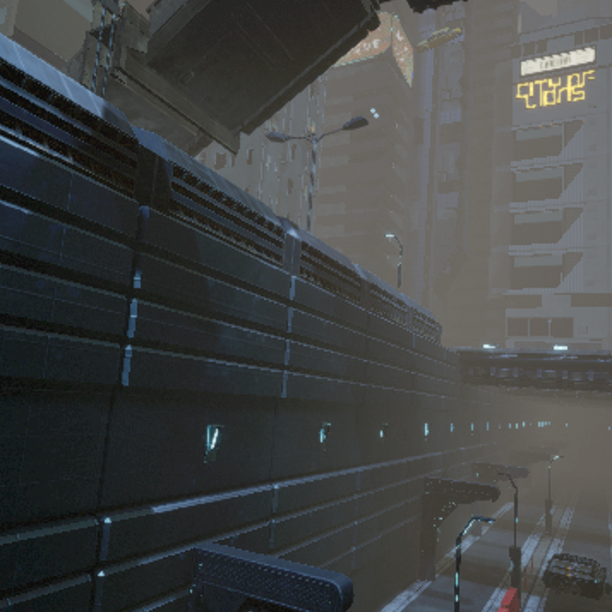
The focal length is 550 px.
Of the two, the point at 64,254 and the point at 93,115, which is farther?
the point at 93,115

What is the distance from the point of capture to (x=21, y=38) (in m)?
27.0

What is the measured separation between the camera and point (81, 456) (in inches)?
383

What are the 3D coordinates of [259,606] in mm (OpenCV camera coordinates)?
(-951, 6217, 11190)

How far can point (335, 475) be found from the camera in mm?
18452

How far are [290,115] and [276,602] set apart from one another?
4198cm

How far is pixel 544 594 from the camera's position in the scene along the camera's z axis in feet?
84.9

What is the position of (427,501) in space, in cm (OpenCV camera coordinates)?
(609, 978, 2708)

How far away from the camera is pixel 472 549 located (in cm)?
3333

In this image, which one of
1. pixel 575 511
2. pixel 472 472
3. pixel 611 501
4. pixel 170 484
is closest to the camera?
pixel 170 484

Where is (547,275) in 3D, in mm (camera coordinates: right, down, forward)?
(31658, -3964, 71720)

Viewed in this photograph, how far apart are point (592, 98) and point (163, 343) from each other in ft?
258

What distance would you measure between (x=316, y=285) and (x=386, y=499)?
10196 mm

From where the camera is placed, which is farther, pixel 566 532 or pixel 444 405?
pixel 566 532

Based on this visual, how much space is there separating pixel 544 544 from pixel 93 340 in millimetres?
36155

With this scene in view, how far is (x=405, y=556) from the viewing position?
25580 millimetres

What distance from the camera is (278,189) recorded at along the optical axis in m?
45.7

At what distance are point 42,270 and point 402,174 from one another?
67644mm

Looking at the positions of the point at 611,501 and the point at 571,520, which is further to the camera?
the point at 611,501

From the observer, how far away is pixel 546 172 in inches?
2925

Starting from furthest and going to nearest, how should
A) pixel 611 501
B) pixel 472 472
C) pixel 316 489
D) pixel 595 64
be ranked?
1. pixel 595 64
2. pixel 611 501
3. pixel 472 472
4. pixel 316 489

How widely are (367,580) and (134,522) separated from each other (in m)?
14.1

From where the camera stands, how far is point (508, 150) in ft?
262
